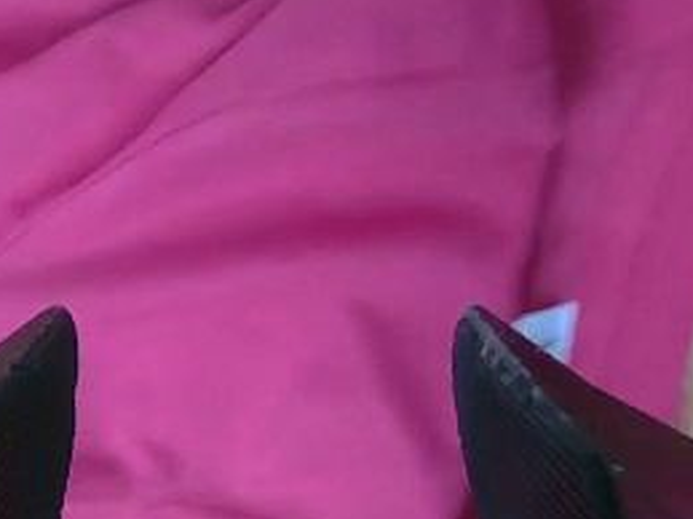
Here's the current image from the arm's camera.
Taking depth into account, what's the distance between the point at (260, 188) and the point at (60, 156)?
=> about 5.5 cm
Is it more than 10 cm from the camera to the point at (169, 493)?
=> yep
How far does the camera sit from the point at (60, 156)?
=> about 26.5 cm
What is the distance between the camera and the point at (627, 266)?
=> about 25.2 cm
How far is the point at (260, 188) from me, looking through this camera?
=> about 25.3 cm
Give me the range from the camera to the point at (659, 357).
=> about 26.1 cm
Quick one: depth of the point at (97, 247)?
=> about 27.3 cm
